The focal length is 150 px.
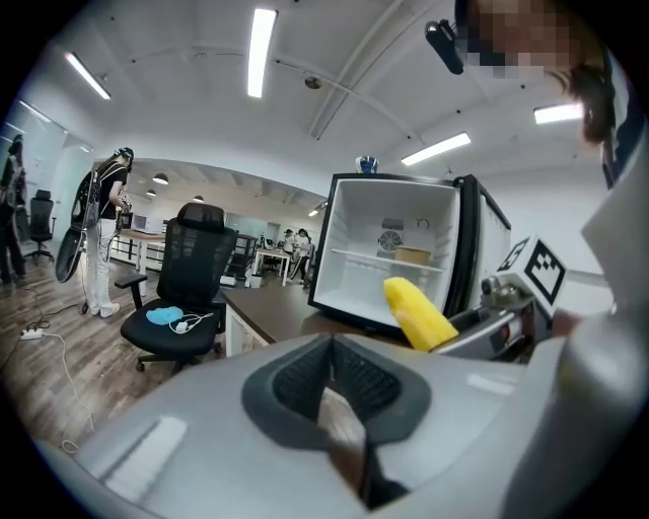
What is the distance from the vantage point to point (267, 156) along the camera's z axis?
2.57 m

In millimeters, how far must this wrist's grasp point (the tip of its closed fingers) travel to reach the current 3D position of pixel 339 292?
527

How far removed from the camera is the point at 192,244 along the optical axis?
826mm

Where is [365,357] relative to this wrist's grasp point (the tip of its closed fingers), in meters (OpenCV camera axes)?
(0.013, -0.001, -0.039)

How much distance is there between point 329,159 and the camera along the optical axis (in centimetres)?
310.0

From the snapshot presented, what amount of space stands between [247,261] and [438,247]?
313.0 centimetres

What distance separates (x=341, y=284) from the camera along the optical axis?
26.31 inches

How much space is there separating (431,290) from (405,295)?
39.6 centimetres

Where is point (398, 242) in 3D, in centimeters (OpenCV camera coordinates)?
(29.0, -6.3, 58.7)

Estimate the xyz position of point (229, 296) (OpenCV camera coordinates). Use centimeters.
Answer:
(-34.6, 13.7, 48.4)

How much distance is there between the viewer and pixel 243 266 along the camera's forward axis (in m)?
2.72

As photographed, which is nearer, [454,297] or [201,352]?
[454,297]

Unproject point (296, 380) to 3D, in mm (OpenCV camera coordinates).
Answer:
(-15, 63, 66)

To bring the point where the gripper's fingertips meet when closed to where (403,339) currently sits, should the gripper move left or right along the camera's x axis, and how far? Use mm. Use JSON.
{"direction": "right", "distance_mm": 212}

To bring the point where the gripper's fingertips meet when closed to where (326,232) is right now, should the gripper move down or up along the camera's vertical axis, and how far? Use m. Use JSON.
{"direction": "up", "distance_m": 0.137}

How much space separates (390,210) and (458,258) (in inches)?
13.25

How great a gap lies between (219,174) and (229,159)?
1747 millimetres

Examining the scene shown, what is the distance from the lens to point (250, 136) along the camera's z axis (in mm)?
2316

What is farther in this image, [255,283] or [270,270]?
[270,270]

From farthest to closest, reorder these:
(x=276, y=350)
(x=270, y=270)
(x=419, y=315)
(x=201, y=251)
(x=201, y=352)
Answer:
(x=270, y=270) > (x=201, y=251) > (x=201, y=352) > (x=419, y=315) > (x=276, y=350)

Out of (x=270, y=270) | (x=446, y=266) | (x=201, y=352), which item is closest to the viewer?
(x=446, y=266)

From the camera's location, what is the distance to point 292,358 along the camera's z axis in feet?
0.22

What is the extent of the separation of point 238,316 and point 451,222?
0.71 m

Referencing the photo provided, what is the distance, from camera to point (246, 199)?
426.7 cm

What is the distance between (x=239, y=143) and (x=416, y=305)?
3.55 metres

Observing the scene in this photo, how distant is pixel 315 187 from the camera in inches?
122.39

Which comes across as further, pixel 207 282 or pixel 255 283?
pixel 255 283
